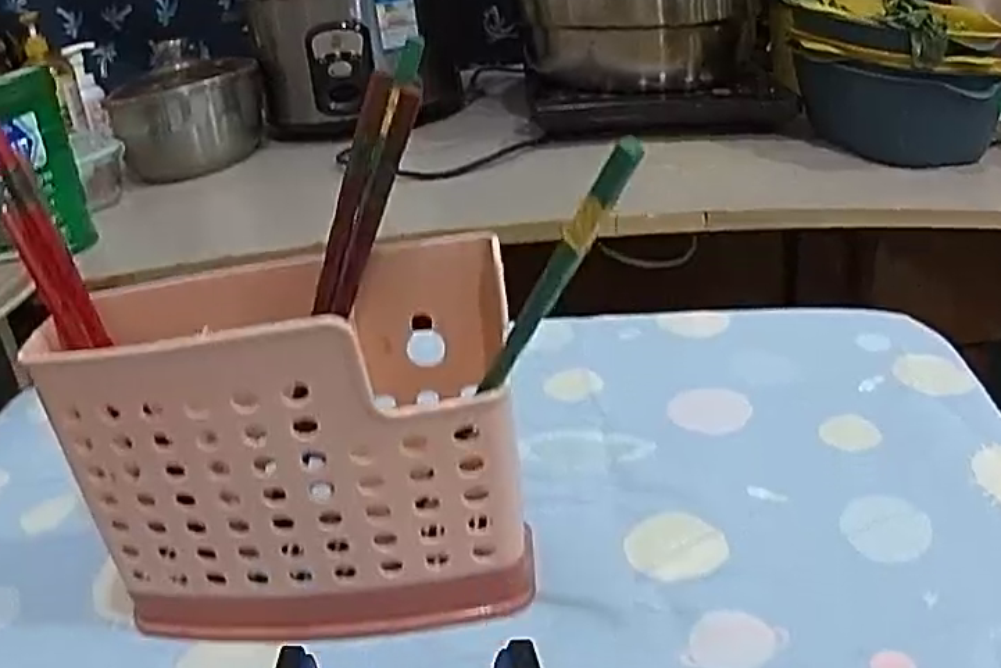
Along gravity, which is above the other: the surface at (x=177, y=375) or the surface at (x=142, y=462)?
surface at (x=177, y=375)
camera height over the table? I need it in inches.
10.3
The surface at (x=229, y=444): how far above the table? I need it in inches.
3.9
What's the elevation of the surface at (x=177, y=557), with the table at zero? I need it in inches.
1.8
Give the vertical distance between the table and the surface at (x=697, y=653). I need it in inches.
0.0
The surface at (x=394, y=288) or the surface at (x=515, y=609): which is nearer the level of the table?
surface at (x=515, y=609)
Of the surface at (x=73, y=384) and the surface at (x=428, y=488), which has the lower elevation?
surface at (x=428, y=488)
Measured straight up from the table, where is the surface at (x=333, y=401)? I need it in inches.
4.4
